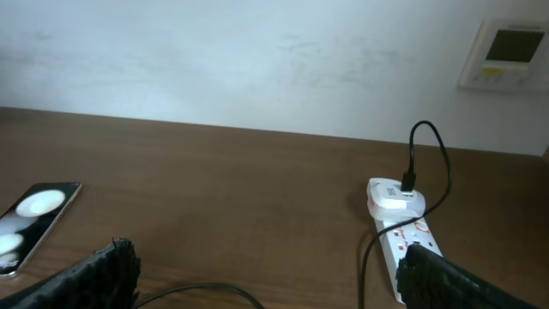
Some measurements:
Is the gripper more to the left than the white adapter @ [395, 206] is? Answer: yep
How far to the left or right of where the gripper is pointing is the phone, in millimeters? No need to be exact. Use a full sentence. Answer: Measured left/right from the fingertips, the phone sits 326 mm to the left.
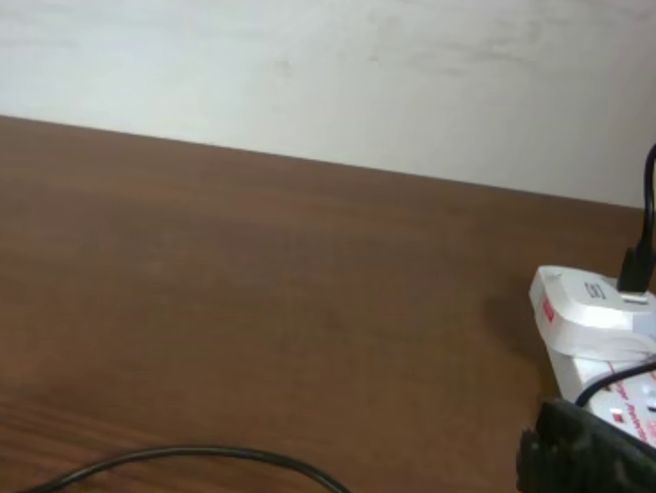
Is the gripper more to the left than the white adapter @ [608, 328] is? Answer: yep
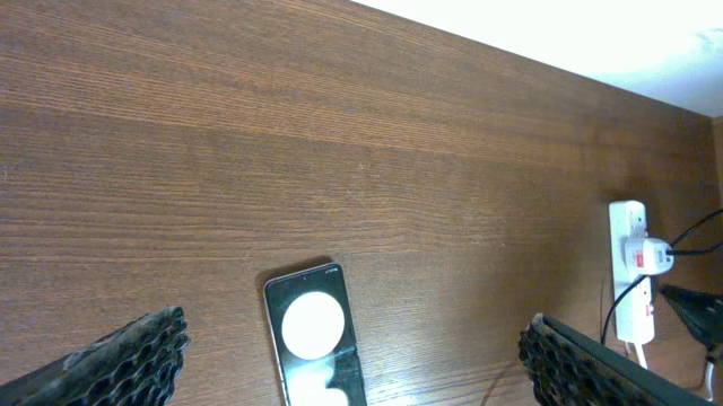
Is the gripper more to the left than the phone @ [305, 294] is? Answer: nope
